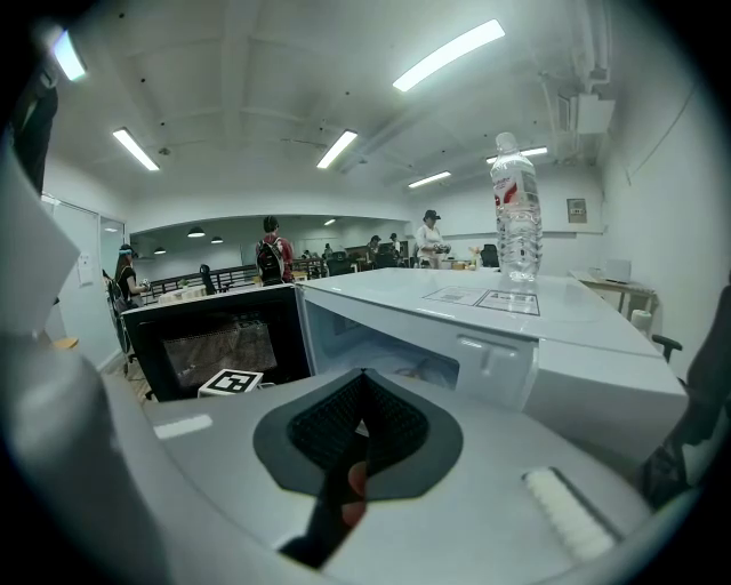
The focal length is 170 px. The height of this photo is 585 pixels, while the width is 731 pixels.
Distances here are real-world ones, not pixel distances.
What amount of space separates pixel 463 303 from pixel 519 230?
18.6 cm

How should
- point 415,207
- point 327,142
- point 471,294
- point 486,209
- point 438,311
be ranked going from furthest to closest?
point 415,207
point 486,209
point 327,142
point 471,294
point 438,311

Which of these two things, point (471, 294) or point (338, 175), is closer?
point (471, 294)

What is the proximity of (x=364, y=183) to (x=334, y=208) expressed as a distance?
125.8cm

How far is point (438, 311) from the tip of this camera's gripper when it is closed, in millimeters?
69

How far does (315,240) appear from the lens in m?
5.04

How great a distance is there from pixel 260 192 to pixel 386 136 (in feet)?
10.32

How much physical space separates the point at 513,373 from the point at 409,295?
111 millimetres

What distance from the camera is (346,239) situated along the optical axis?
5385 millimetres

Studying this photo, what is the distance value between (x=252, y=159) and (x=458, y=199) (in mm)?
5669

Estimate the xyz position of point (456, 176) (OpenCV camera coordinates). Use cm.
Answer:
(270.7, -338.9, 437.9)

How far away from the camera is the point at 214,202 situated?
2.94 m

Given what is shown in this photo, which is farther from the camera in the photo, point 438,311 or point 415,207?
point 415,207

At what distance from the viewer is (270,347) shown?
31.4 cm

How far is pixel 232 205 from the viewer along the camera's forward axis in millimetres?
3176

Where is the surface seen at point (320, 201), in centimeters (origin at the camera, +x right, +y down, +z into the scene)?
(-124.3, -230.1, 424.3)

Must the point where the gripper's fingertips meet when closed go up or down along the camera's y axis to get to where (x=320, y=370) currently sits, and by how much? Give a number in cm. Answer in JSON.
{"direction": "down", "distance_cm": 12.9}

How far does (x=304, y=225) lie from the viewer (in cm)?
481.6

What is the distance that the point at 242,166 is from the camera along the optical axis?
3.04m

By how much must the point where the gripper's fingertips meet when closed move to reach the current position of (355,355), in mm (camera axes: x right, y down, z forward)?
(-22, 119, 315)

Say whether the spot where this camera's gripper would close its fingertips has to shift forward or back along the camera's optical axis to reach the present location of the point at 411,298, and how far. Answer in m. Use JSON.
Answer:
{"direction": "forward", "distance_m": 0.053}

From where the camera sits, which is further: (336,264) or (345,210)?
(345,210)

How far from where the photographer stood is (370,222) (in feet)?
18.01

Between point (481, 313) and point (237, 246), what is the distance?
533.1 centimetres

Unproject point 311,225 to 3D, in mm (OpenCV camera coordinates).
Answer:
(-1676, -1875, 4894)

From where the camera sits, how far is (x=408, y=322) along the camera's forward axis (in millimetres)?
135

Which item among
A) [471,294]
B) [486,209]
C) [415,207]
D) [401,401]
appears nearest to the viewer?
[401,401]
